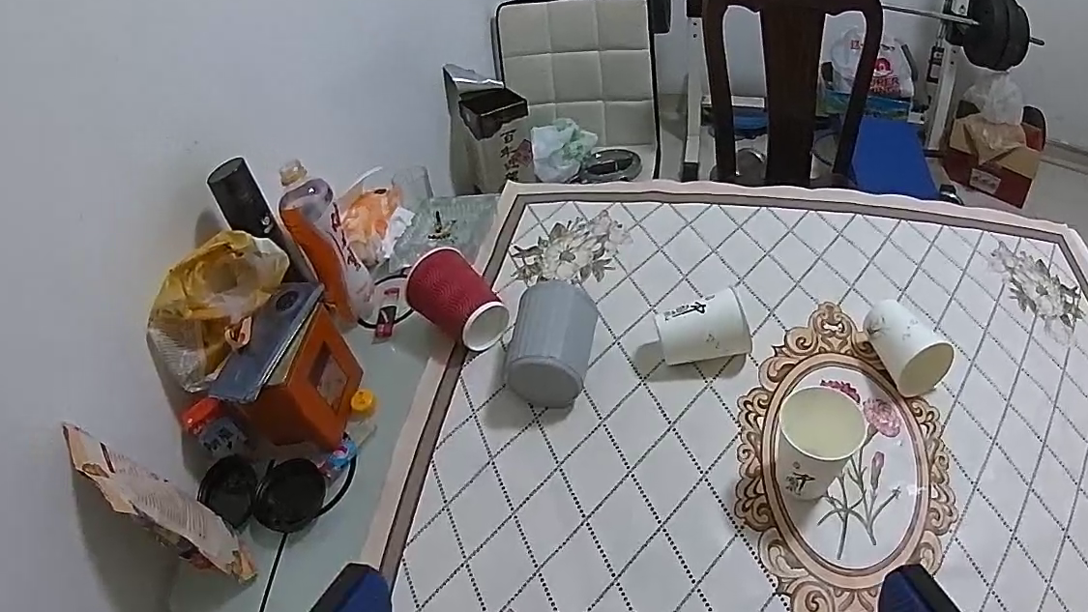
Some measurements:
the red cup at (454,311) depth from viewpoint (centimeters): 62
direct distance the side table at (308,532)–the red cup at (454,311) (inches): 11
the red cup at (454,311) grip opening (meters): 0.08
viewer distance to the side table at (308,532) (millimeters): 533
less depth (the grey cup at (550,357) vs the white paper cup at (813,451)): white paper cup
